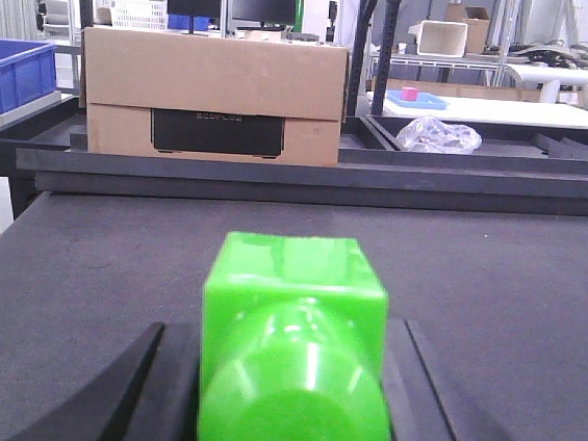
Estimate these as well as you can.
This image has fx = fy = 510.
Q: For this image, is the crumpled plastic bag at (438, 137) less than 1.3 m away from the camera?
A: No
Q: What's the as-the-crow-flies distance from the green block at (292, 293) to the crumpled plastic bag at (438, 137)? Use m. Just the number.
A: 1.715
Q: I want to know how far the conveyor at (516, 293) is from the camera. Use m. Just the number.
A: 0.740
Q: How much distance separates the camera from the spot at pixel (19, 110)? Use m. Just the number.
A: 1.499
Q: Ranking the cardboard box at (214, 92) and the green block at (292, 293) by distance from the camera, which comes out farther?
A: cardboard box
